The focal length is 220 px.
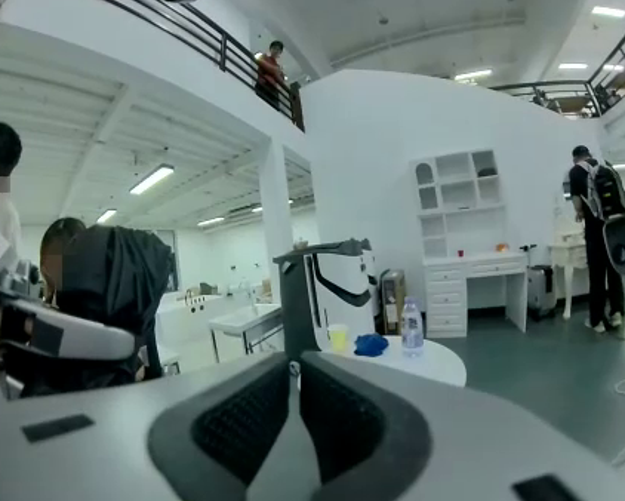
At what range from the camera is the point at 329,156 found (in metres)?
3.058

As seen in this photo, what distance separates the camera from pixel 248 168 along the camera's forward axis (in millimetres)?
3235

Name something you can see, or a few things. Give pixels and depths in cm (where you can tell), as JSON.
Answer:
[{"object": "bottle", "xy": [410, 328], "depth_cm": 68.0}, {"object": "umbrella", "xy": [116, 286]}, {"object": "black-and-white machine", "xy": [331, 286], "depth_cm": 163.8}, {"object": "round white table", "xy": [442, 369], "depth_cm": 54.2}]

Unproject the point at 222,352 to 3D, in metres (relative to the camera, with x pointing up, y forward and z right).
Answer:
(-1.433, 2.824, -1.227)

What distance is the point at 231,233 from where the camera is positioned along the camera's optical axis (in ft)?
21.577

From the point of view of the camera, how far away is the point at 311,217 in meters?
5.718

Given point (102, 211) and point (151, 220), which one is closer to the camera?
point (102, 211)

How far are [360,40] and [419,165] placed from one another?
4852 mm

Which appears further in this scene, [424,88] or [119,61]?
[424,88]

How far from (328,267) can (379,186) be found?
1.652 metres

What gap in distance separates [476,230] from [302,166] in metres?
2.525

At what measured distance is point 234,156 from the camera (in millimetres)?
3142

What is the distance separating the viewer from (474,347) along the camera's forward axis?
1696 millimetres

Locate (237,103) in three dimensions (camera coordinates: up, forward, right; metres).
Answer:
(1.467, 1.883, -0.722)

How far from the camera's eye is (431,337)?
207.5 cm

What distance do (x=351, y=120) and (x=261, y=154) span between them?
1.430 m

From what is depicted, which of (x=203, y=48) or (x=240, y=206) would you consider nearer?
(x=203, y=48)

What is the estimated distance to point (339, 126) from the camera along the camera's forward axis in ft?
9.672
